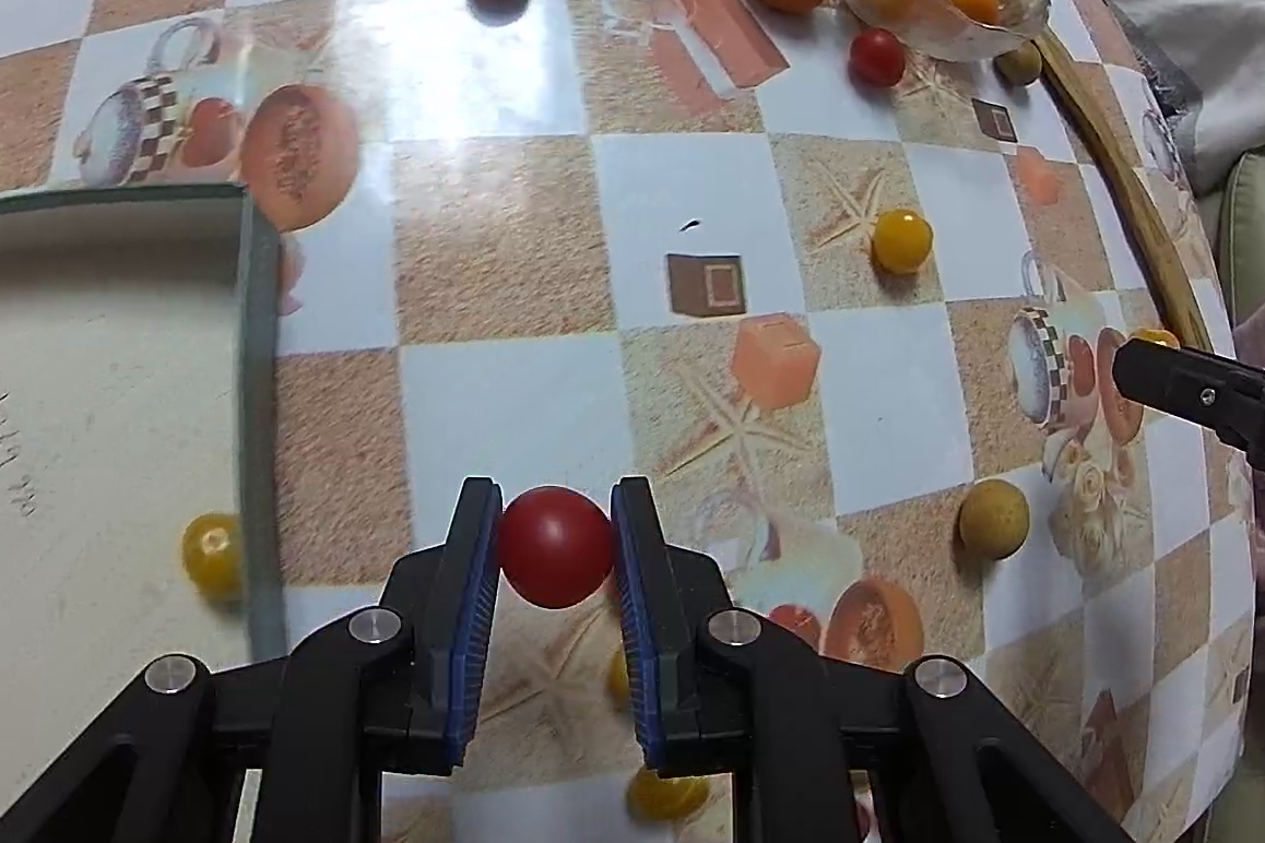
Query: What's the length of the vector from the green-rimmed cream tray at pixel (2, 366) to the yellow tomato at pixel (901, 241)? In cm, please. Number only.
Result: 29.8
Query: How wide do my fingers need to spread to hold the red cherry tomato at pixel (554, 550)? In cm, please. Number only.
Result: 2.2
Query: If I'm looking through this camera, how far away is the yellow tomato at pixel (901, 241)? In cm, please. Number only.
Result: 20.5
Query: Can you tell how far the green-rimmed cream tray is from the camera? In cm, please. Number only.
Result: 16.1
